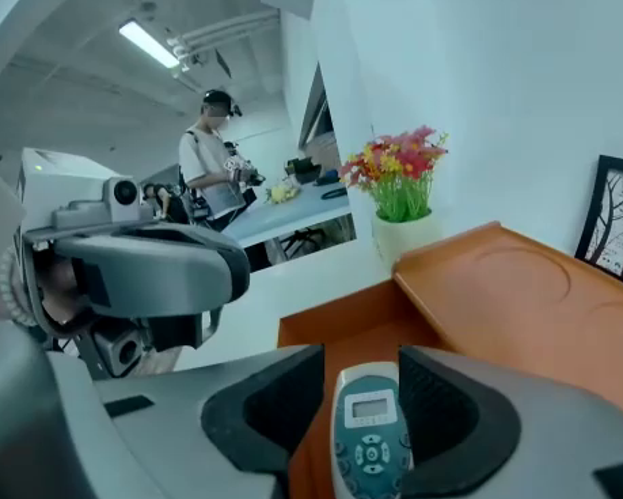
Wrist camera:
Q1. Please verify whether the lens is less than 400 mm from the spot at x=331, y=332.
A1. Yes.

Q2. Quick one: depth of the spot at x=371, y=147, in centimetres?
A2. 23.2

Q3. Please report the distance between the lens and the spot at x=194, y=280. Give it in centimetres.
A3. 8.0

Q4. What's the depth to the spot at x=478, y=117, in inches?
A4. 10.4

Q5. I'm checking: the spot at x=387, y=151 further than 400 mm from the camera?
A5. No.

